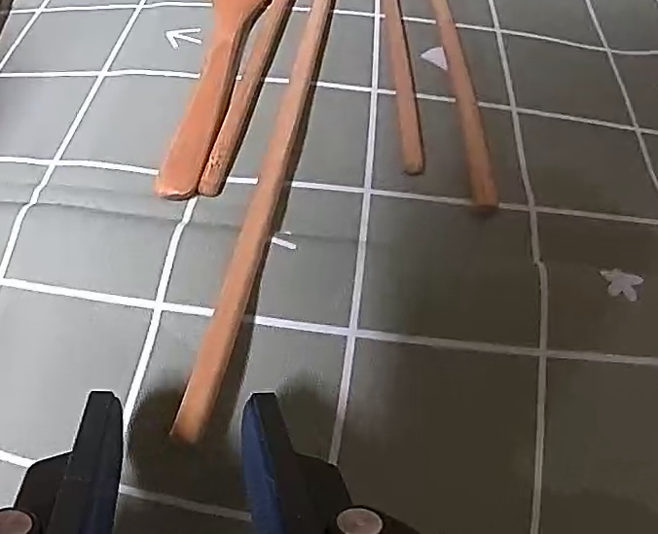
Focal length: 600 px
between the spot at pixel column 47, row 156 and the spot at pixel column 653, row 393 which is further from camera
the spot at pixel column 47, row 156
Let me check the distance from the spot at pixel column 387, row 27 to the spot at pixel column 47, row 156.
0.135 meters
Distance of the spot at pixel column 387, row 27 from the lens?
0.219 meters
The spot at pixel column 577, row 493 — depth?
0.128 meters
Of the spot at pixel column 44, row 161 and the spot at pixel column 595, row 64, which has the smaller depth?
the spot at pixel column 44, row 161
